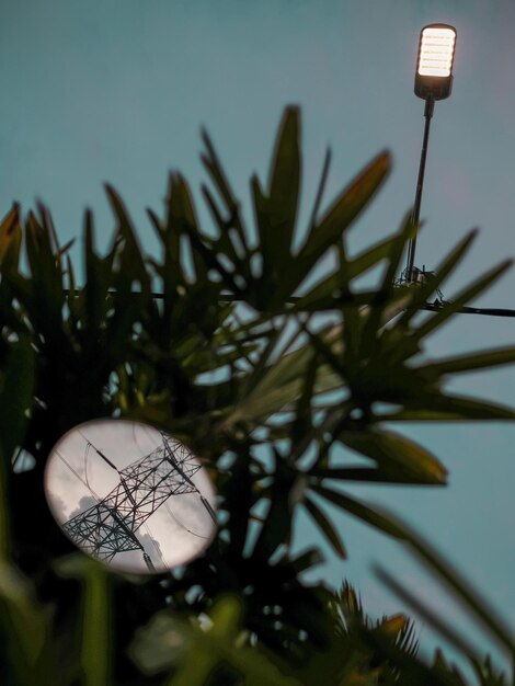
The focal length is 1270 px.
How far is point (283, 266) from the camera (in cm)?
163.5
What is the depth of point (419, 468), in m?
1.540
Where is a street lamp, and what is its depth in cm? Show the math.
Location: (428, 92)
Edge pixels: (409, 281), (439, 24)
Apparent size = √((439 − 409)² + (281 − 24)²) = 259 px
Actual size ≈ 53.2 cm
Distance = focal length × actual size / apparent size = 1270 × 53.2 / 259 = 260.9 cm
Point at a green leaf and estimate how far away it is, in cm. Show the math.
Location: (284, 187)
Edge pixels: (278, 266), (290, 107)
Apparent size = √((290 − 278)² + (266 − 107)²) = 159 px
Actual size ≈ 19.8 cm
Distance = focal length × actual size / apparent size = 1270 × 19.8 / 159 = 158.2 cm
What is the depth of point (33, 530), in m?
1.539
